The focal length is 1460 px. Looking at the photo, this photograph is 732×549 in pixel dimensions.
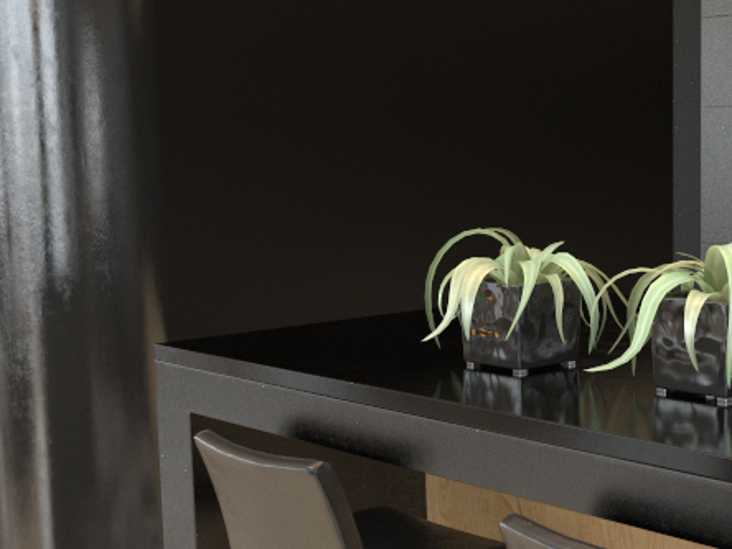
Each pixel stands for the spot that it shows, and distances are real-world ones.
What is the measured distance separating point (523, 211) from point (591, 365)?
766cm

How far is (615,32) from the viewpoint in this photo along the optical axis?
34.5 feet

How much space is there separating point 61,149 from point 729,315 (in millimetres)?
2181

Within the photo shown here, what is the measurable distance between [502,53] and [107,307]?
638cm

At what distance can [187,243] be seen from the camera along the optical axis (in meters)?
8.45

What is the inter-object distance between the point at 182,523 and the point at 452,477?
850 millimetres

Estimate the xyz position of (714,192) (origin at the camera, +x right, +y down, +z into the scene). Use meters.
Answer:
(1.36, -0.32, 5.63)

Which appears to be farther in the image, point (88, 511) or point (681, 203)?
point (681, 203)

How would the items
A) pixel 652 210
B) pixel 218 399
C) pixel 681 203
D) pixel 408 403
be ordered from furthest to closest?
1. pixel 652 210
2. pixel 681 203
3. pixel 218 399
4. pixel 408 403

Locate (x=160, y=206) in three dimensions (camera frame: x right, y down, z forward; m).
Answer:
(-0.58, -0.19, 4.17)

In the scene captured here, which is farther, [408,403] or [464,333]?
[464,333]

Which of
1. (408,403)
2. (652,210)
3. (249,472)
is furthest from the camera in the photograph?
(652,210)

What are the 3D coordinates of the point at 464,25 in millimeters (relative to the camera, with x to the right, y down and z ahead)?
(649, -1633, 9622)

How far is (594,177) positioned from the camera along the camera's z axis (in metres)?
10.5

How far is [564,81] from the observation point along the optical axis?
402 inches

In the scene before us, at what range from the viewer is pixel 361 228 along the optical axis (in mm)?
9214

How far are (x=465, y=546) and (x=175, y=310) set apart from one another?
19.8 ft

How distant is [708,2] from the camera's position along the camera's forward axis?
558 cm

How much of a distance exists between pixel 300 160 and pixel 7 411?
5272 mm

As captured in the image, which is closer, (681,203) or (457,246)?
(681,203)

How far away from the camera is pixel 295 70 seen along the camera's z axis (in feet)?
29.0

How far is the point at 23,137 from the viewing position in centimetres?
370

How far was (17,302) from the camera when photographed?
12.2 ft
